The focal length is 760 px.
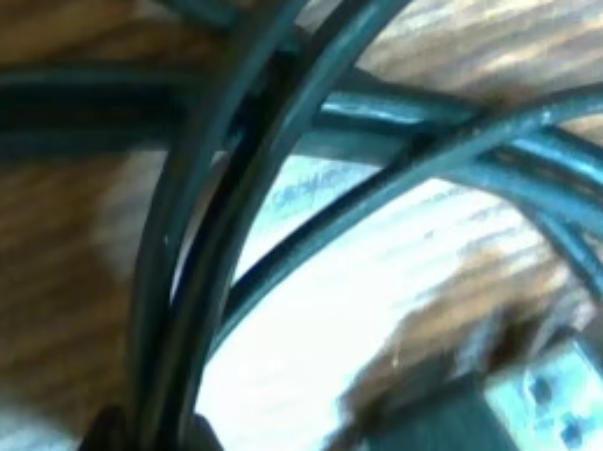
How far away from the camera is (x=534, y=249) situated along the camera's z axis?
0.346 ft

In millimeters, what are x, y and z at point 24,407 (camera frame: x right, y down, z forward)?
(-35, 23, 92)

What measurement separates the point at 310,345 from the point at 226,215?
0.090 feet

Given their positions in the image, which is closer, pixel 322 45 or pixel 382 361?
pixel 322 45

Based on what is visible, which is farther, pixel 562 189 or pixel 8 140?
pixel 562 189

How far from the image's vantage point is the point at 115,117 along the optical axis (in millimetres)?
80

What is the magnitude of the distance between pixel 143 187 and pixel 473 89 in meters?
0.04

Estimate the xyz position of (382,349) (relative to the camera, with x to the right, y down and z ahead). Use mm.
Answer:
(10, 16, 105)

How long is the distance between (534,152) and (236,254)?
0.04 metres

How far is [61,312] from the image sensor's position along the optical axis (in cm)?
8.9

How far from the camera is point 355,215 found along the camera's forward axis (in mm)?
91

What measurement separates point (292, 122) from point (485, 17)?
27mm

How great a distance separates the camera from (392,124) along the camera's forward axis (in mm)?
89

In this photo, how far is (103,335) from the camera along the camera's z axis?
9.2cm

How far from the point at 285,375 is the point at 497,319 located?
3.0 centimetres

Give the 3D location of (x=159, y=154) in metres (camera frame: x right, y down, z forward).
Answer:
(-0.016, -0.008, 0.084)

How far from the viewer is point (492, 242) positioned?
0.10 metres

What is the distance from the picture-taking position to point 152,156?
0.276ft

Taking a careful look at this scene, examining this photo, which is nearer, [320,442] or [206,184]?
[206,184]

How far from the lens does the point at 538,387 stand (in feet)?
0.32

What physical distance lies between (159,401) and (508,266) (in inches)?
1.97
